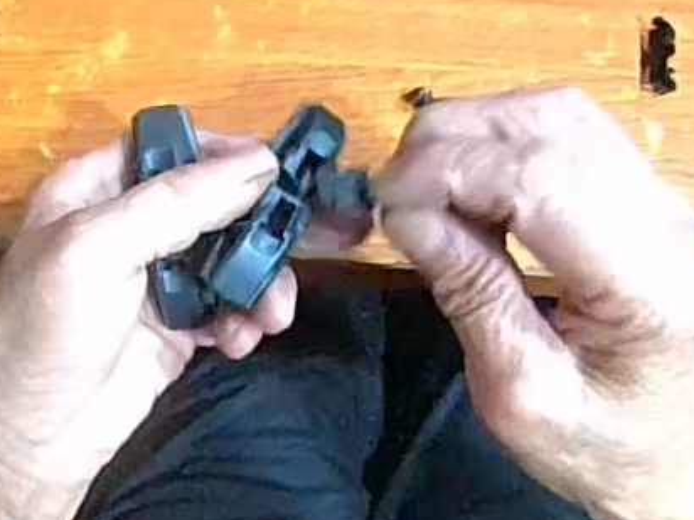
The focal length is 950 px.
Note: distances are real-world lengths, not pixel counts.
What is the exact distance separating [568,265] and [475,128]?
45 millimetres

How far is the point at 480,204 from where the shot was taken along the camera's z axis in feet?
0.782

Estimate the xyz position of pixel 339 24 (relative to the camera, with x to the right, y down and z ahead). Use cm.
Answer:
(-0.5, -9.9, 39.4)

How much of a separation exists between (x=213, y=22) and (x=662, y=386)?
0.231 metres

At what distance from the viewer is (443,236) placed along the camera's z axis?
0.260m

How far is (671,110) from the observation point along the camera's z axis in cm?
41.0

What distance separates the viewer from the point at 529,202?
0.768 ft

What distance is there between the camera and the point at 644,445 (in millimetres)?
254

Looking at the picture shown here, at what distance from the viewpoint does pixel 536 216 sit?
0.234 m

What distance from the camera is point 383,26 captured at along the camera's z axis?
0.398 metres

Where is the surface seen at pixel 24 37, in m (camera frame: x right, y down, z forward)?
(-0.132, -0.090, 0.365)

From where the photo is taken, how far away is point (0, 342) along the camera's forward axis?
0.846ft

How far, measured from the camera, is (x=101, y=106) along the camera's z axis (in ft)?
1.193

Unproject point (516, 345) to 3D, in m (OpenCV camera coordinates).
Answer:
(0.041, 0.021, 0.253)
